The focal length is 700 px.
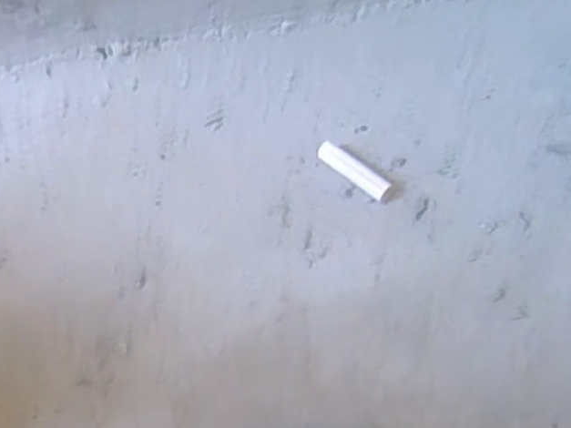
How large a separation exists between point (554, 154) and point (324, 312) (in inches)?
10.82

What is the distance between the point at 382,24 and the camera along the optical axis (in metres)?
0.74

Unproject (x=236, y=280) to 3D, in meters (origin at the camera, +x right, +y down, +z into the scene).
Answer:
(-0.044, 0.059, 0.628)

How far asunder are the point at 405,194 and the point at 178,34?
0.932 feet

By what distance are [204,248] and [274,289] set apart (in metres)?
0.08

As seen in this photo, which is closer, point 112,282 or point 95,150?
point 112,282

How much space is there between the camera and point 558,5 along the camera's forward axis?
74.0 centimetres

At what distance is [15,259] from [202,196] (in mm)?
185

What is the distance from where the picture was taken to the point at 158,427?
559 millimetres

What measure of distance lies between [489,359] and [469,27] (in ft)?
1.16

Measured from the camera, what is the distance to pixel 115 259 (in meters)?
0.65

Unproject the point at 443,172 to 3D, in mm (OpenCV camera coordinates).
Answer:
(151, -40, 675)

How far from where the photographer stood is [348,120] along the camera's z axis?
2.361ft

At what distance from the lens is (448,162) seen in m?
0.68

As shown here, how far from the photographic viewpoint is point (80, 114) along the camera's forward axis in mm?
745

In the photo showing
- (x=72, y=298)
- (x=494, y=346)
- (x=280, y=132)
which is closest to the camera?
(x=494, y=346)

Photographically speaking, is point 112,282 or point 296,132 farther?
point 296,132

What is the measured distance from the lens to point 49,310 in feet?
2.07

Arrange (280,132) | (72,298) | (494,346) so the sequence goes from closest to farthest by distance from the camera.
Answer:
1. (494,346)
2. (72,298)
3. (280,132)

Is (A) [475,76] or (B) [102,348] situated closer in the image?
(B) [102,348]

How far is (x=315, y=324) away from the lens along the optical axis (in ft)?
1.97

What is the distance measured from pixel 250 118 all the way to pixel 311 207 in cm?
12.3

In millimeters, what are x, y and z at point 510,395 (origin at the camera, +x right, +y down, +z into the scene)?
(175, 141, 547)
